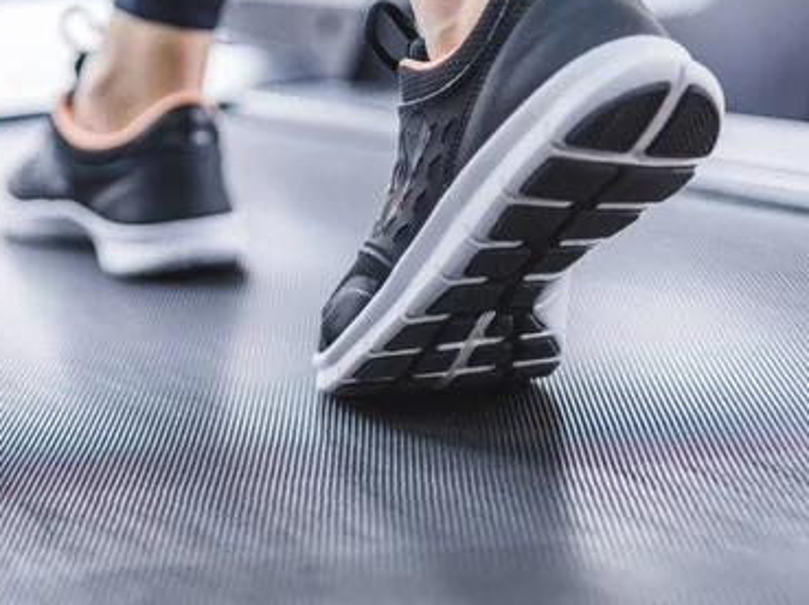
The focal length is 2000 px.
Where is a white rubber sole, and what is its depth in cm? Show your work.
Position in the image: (485, 213)
Edges: (362, 393), (669, 42)
Size in pixels = sqrt((669 - 362)^2 + (393 - 42)^2) = 466 px
Real size ≈ 20.8 cm
Distance = focal length * real size / size in pixels = 2000 * 20.8 / 466 = 89.3 cm
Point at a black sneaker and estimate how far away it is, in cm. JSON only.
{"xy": [516, 169], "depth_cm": 86.7}
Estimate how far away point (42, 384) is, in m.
1.06
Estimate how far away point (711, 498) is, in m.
0.88
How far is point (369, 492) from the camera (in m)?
0.90
